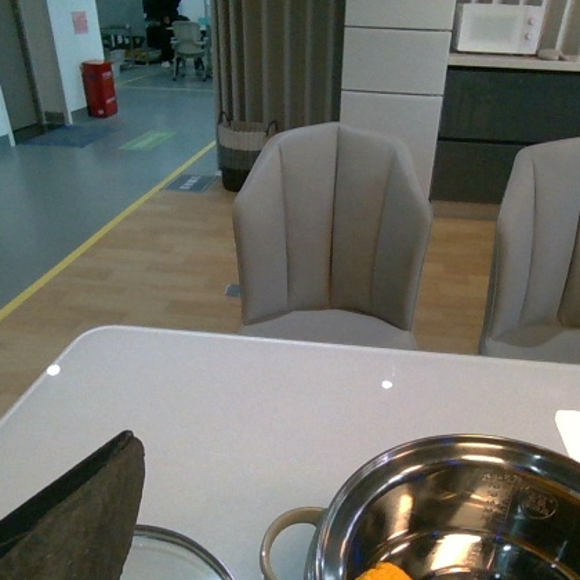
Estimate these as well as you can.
Looking at the image, is the pot at (506, 500) situated on the gripper's left or right? Answer: Right
how far ahead of the gripper tips is the pot at (506, 500) along its axis Answer: 216 mm
